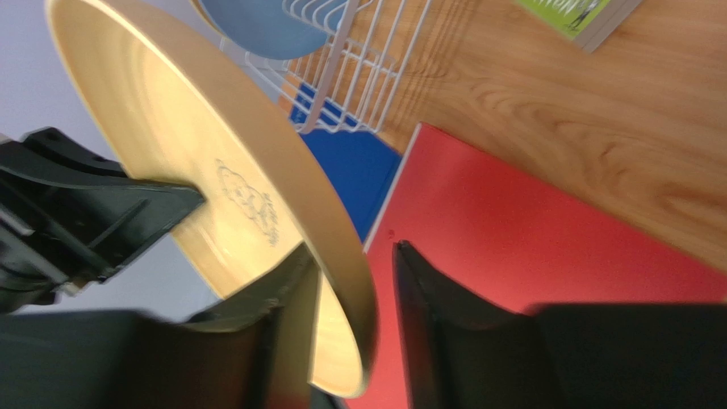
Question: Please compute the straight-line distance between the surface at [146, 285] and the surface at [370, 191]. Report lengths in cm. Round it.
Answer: 61cm.

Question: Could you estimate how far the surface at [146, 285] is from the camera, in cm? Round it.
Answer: 77cm.

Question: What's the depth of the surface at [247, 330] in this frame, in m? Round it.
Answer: 0.06m.

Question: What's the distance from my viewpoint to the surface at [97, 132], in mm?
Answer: 587mm.

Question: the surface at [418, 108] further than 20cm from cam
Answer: Yes.

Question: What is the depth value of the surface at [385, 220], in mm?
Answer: 385mm.

